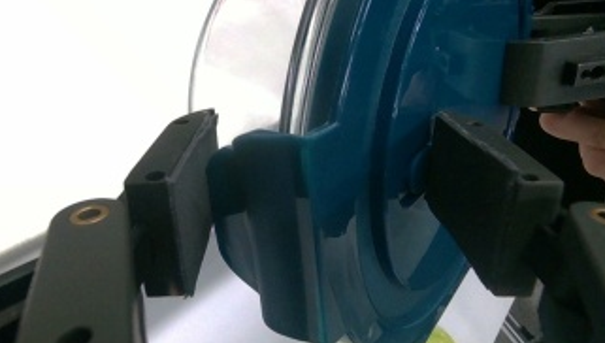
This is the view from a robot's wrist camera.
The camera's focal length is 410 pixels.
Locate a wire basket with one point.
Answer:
Wire basket not found.
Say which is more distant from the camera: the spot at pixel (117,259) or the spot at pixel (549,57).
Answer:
spot at pixel (549,57)
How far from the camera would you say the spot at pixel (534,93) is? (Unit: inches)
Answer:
6.0
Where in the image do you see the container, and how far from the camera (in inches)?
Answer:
(408,66), 3.9 inches
